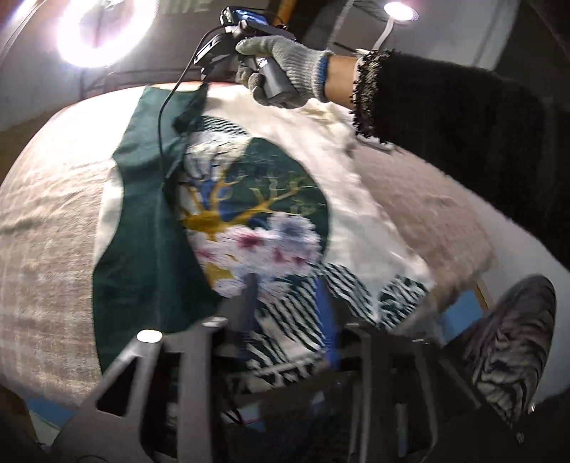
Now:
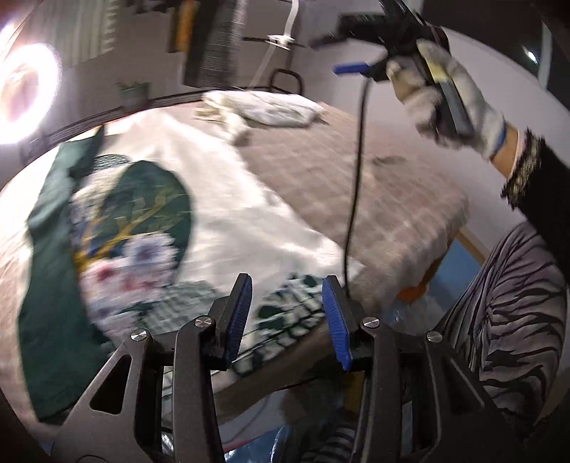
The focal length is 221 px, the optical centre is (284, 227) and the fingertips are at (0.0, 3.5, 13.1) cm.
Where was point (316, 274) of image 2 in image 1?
[412, 278]
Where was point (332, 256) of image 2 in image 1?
[422, 269]
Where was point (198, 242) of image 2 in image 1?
[336, 233]
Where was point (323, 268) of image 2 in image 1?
[417, 276]
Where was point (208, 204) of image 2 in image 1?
[339, 203]
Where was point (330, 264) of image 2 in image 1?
[421, 274]
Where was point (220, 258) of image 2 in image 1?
[355, 251]
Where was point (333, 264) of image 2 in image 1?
[423, 274]
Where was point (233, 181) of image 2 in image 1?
[352, 188]
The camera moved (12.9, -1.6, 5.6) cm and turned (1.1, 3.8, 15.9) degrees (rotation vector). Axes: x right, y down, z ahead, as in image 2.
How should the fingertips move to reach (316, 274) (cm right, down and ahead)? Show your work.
In image 1: (412, 278)
Lens distortion: too large to triangulate
Estimated depth ≈ 19.1 cm
Right of the camera = (x - centre x) * depth / focal length = (316 - 284) * 19.1 / 221 = 2.8 cm
Down from the camera = (y - centre y) * depth / focal length = (274 - 227) * 19.1 / 221 = 4.1 cm
Offset = (right, down, depth) - fingertips = (2.8, 4.1, 19.1) - (0.0, 3.5, 13.1) = (2.8, 0.6, 6.0) cm
Between the fingers? no
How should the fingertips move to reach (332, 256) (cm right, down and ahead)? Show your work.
In image 1: (422, 269)
Lens distortion: too large to triangulate
Estimated depth ≈ 20.0 cm
Right of the camera = (x - centre x) * depth / focal length = (332 - 284) * 20.0 / 221 = 4.3 cm
Down from the camera = (y - centre y) * depth / focal length = (256 - 227) * 20.0 / 221 = 2.6 cm
Offset = (right, down, depth) - fingertips = (4.3, 2.6, 20.0) - (0.0, 3.5, 13.1) = (4.3, -0.9, 6.9) cm
Between the fingers? no
